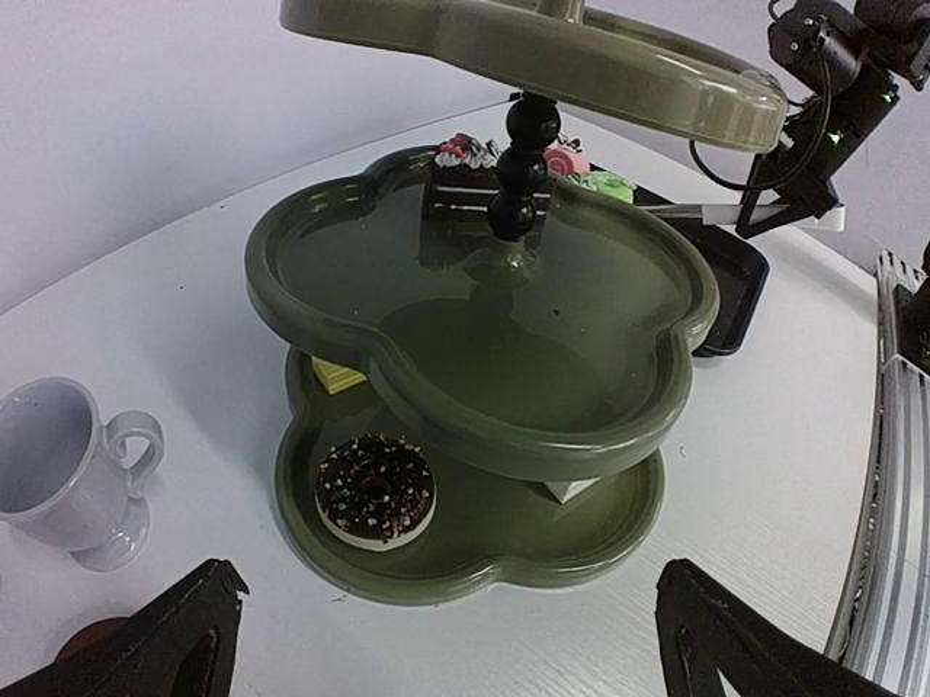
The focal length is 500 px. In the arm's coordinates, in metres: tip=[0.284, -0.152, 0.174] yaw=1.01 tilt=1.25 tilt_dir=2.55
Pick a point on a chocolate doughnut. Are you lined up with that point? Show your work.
Chocolate doughnut: at (375, 485)
Where the gripper would land if lowered straight down: (424, 685)
Offset right in the image ≈ -0.030 m
Offset up in the image ≈ 0.105 m
Image right, in the arm's axes = (cos(yaw), sin(yaw)) = (cos(1.01), sin(1.01)) = (0.532, 0.847)
Image up, in the arm's axes = (-sin(yaw), cos(yaw)) = (-0.847, 0.532)
Move = offset right × image right + offset up × image up = -0.030 × (0.532, 0.847) + 0.105 × (-0.847, 0.532) = (-0.105, 0.030) m
New position = tip + move = (0.284, -0.152) + (-0.105, 0.030) = (0.179, -0.122) m
Length of the move = √((-0.105)² + 0.030²) = 0.109 m
Lined up (within 0.02 m)? 0.109 ≥ 0.02, so no
